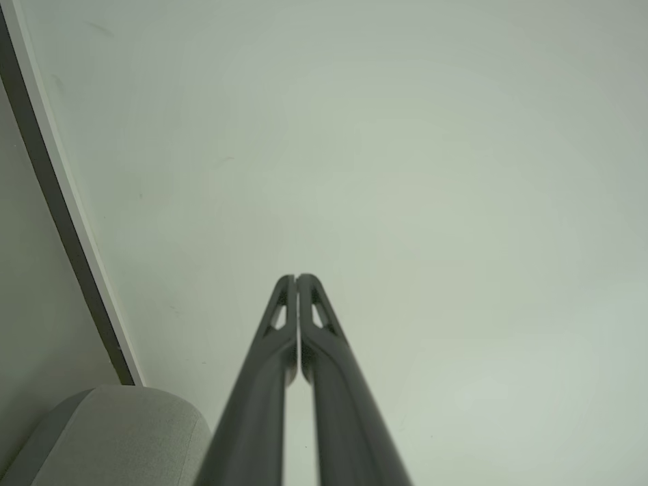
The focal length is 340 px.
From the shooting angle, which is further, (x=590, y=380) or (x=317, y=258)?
(x=590, y=380)

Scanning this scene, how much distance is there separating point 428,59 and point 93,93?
553 mm

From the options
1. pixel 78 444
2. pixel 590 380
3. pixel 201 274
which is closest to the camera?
pixel 78 444

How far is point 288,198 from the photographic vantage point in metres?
0.642

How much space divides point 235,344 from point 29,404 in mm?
430

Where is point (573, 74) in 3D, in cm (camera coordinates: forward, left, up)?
(57.3, -40.1, 27.1)

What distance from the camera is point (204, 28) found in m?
0.502

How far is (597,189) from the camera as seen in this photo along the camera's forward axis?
26.39 inches

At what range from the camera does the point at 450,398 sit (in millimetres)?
945

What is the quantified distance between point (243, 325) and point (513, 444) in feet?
3.135

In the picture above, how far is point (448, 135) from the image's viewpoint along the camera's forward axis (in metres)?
0.609

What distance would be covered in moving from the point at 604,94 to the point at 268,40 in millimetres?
560

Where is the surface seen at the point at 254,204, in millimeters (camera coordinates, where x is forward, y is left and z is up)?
(644, 135, 75)

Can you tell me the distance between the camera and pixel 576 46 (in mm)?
553

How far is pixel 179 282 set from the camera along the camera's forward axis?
2.360 feet

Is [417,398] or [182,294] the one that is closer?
[182,294]

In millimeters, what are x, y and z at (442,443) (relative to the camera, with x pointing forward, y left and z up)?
(1052, -374, -633)

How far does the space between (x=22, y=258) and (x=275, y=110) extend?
532 millimetres

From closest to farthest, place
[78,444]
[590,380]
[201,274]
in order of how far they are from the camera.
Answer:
[78,444] < [201,274] < [590,380]

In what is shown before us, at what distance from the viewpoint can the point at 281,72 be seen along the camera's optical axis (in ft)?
1.777

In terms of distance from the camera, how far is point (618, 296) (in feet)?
2.604

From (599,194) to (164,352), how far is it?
1.021 m

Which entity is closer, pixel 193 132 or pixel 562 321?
pixel 193 132
